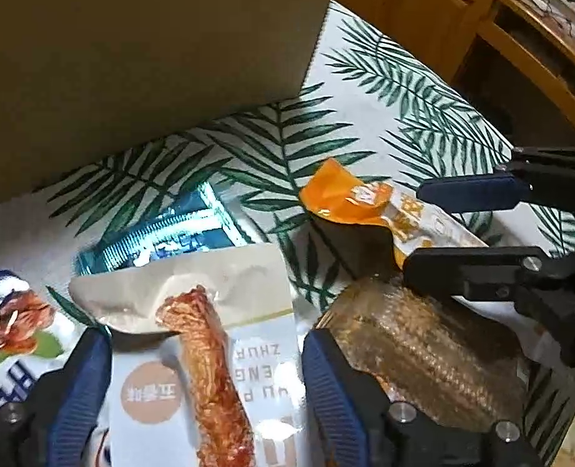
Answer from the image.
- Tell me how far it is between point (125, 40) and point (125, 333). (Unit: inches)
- 4.0 inches
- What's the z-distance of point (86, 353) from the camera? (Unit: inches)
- 3.4 inches
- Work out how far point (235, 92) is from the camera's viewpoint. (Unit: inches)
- 7.2 inches
